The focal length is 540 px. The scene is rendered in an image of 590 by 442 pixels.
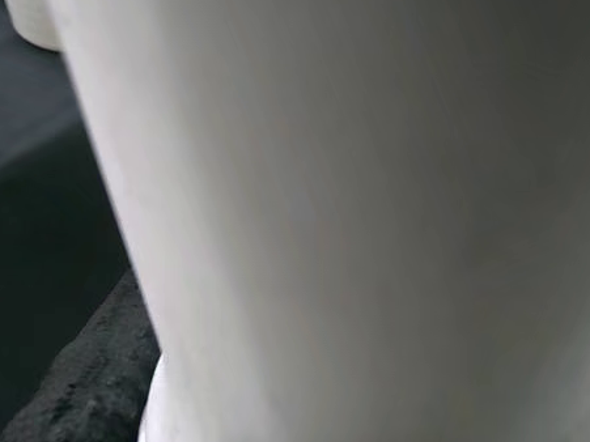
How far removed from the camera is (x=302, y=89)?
47mm

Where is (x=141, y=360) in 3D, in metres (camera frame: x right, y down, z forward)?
(-0.019, 0.017, 0.067)

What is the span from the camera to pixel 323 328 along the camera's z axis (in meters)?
0.055

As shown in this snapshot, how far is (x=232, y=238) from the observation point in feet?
0.177

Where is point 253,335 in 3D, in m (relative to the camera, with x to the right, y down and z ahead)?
(-0.004, 0.012, 0.058)

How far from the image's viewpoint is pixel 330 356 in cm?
5.6

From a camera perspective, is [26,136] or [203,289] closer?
[203,289]

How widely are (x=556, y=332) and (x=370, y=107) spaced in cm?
3.2

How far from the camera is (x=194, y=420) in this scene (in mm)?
64

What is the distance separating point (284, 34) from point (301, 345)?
0.031 m

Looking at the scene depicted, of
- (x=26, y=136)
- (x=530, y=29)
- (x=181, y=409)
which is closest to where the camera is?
(x=530, y=29)

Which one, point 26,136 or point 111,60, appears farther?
point 26,136

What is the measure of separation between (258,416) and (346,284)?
0.021 metres

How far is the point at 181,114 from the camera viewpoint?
0.051 metres

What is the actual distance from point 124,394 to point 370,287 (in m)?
0.034

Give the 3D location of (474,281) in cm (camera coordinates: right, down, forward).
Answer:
(1.8, 0.6, 5.2)

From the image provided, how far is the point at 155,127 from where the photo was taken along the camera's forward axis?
0.053 meters

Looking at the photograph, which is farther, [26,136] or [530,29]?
[26,136]

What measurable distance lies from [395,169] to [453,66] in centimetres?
1.0

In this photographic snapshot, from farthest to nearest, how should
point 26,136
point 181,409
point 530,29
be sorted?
1. point 26,136
2. point 181,409
3. point 530,29

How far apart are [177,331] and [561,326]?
43mm

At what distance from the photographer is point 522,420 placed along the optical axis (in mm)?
61

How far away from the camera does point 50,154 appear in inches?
8.50
